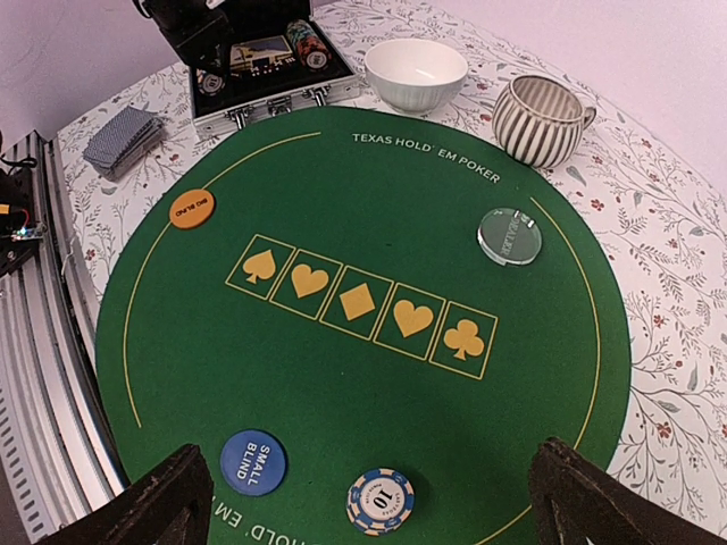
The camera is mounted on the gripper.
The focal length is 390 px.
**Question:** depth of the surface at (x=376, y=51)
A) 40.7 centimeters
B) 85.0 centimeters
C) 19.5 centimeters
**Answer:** A)

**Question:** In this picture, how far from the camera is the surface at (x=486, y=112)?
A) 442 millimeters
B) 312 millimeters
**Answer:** A)

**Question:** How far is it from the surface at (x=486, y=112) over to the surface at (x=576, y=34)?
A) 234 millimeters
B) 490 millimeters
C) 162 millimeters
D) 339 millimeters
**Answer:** A)

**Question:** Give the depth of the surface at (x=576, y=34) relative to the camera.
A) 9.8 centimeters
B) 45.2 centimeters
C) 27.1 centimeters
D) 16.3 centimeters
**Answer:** B)

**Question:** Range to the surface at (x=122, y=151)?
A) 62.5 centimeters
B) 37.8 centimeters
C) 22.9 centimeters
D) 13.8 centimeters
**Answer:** B)

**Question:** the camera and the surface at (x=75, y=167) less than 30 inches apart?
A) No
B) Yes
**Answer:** B)

